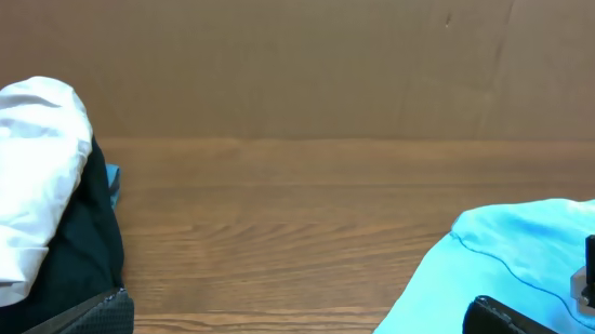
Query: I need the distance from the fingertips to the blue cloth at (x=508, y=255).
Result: About 33.6 centimeters straight-line.
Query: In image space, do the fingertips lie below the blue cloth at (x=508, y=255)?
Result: Yes.
